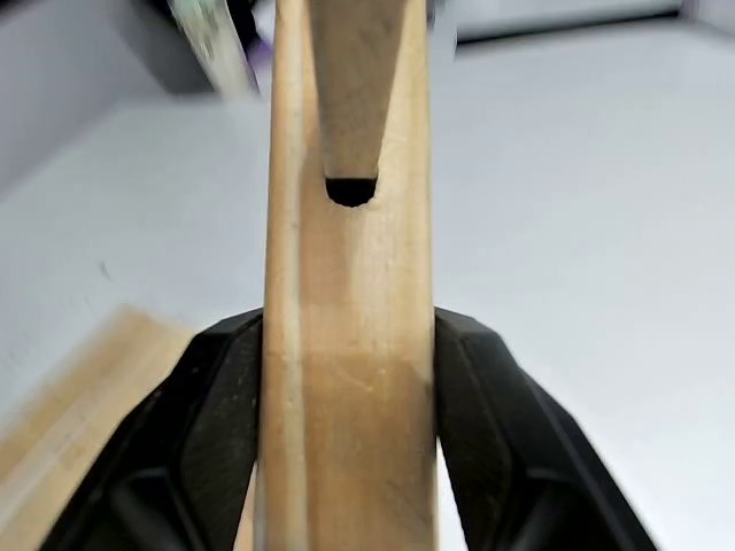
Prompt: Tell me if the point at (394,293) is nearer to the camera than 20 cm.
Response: yes

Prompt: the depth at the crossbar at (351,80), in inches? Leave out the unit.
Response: 2.1

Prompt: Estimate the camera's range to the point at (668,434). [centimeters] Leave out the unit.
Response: 17.8

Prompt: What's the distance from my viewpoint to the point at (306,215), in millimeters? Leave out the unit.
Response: 85

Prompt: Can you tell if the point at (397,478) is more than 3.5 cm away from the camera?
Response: yes

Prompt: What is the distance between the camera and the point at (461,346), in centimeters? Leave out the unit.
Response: 7.2

